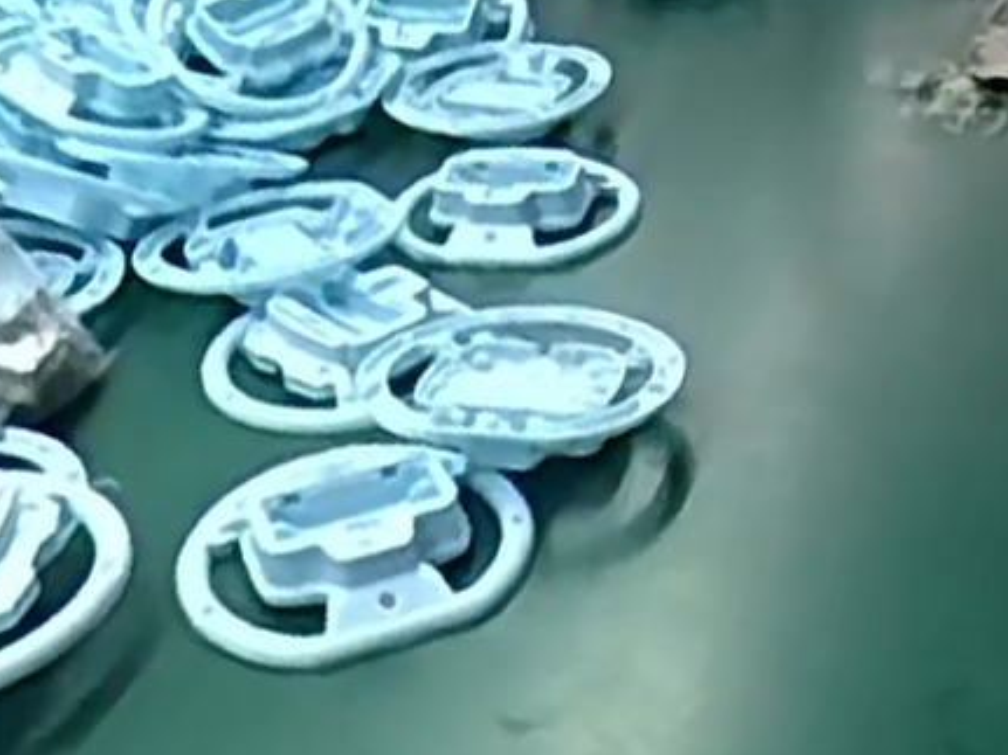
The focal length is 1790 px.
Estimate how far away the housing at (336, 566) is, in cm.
51.8
